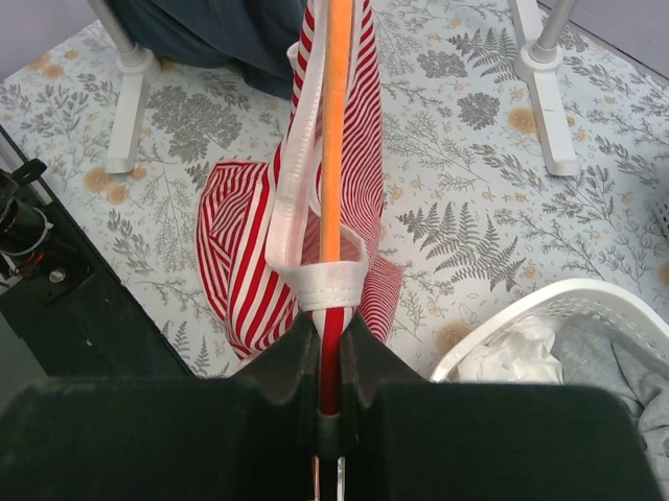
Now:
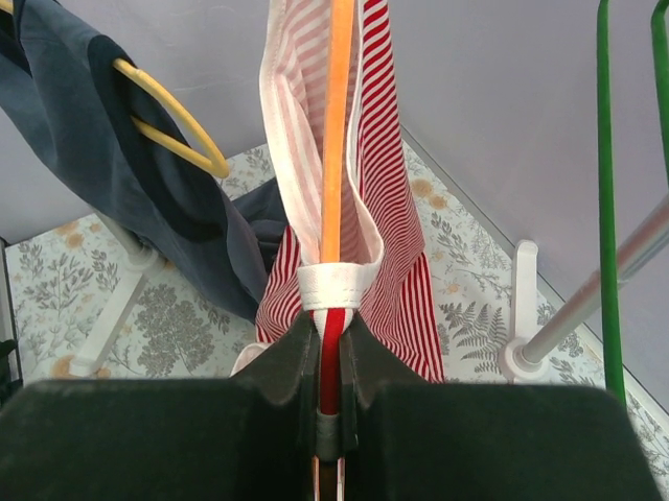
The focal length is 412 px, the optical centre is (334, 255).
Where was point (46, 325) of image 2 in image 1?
[59, 149]
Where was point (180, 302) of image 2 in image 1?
[191, 96]
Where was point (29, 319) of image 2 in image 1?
[39, 149]
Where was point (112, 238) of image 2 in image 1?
[95, 59]
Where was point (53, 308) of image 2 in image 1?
[60, 133]
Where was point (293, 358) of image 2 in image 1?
on the gripper
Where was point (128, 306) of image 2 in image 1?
[139, 108]
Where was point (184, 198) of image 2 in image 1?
out of view
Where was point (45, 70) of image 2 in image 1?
out of view
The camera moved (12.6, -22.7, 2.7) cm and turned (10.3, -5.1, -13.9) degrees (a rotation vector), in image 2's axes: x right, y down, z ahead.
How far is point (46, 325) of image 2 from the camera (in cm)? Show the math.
Same point in image 1: (59, 149)
Lens distortion: small
Without the rotation = (59, 149) rotated by (-10.3, 5.1, 13.9) degrees = (140, 175)
Parallax in y = 175 - 325 = -150 px
Pixels from centre = 175 - 255 = -80 px
Depth = (focal length × move down - pixels from centre × move ahead) / parallax = (412 × (-22.7) - (-80) × 2.7) / (-150) = (-9352.4 - (-216)) / (-150) = -9136.4 / (-150) = 60.9 cm
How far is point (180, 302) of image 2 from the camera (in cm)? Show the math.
Same point in image 1: (191, 96)
Lens distortion: small
Without the rotation = (191, 96) rotated by (-10.3, 5.1, 13.9) degrees = (268, 156)
Parallax in y = 156 - 302 = -146 px
Pixels from centre = 156 - 255 = -99 px
Depth = (focal length × move down - pixels from centre × move ahead) / parallax = (412 × (-22.7) - (-99) × 2.7) / (-146) = (-9352.4 - (-267.3)) / (-146) = -9085.1 / (-146) = 62.2 cm
